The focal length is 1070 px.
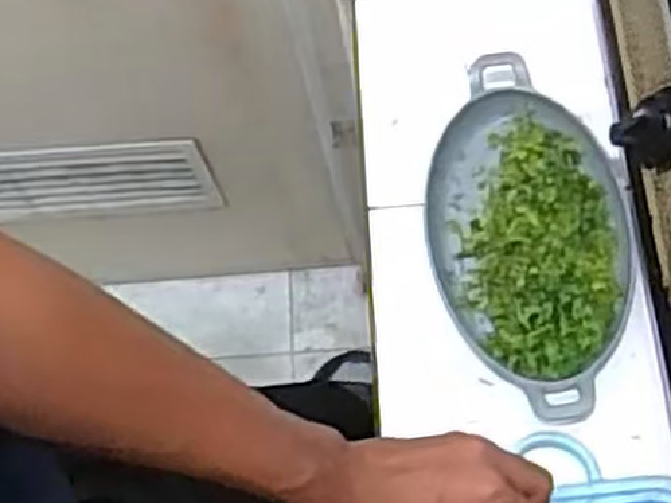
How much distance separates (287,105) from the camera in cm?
111.3

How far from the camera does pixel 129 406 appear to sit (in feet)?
1.47

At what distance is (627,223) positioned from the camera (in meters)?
0.71

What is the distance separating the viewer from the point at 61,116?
1.15 meters

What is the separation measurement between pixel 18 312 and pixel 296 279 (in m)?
1.14

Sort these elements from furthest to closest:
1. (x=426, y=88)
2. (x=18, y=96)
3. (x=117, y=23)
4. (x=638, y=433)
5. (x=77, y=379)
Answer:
(x=18, y=96) > (x=117, y=23) > (x=426, y=88) > (x=638, y=433) > (x=77, y=379)

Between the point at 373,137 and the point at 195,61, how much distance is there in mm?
249

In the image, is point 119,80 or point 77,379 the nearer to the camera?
point 77,379

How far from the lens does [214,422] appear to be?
18.85 inches

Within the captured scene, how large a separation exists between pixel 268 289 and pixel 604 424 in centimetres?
90.7

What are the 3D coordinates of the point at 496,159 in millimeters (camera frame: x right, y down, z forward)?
(113, -65, 746)

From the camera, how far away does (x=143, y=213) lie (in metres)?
1.37

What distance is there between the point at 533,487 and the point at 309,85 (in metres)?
0.57

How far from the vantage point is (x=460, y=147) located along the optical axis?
0.76 meters

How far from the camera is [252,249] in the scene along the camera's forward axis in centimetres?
148.5

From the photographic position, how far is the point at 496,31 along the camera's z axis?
0.83m

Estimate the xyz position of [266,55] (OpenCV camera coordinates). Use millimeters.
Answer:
(-63, -184, 1035)

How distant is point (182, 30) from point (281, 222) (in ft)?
1.33

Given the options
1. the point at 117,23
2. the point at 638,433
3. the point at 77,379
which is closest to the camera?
the point at 77,379

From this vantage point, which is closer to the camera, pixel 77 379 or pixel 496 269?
pixel 77 379

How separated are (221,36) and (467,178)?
360 mm

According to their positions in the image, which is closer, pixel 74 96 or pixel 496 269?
pixel 496 269

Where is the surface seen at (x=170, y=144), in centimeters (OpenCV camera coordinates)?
(-17.7, -11.5, 119.7)
